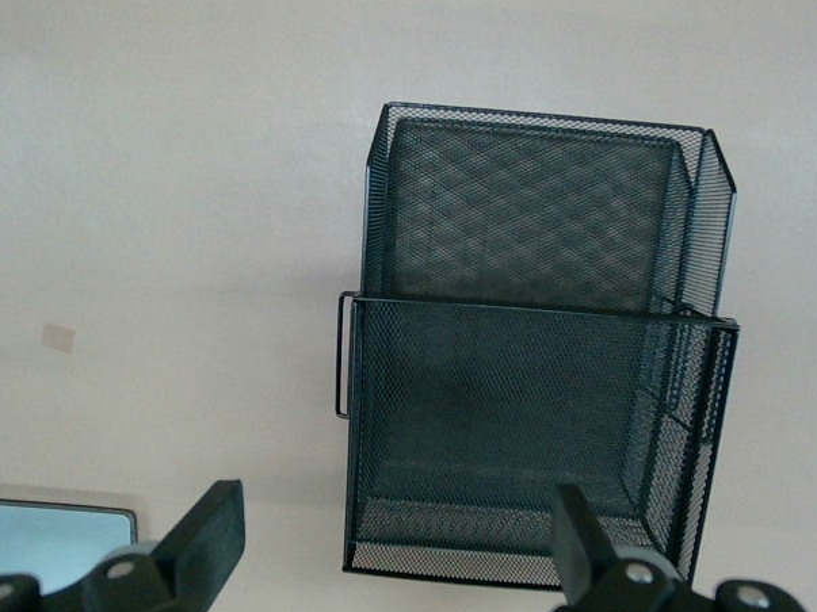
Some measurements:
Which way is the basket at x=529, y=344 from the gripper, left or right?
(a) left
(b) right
b
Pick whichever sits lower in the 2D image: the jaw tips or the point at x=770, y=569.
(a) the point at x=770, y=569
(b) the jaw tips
a
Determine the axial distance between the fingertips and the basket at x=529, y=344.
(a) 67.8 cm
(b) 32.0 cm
b
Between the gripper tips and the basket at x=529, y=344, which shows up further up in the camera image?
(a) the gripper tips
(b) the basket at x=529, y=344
b
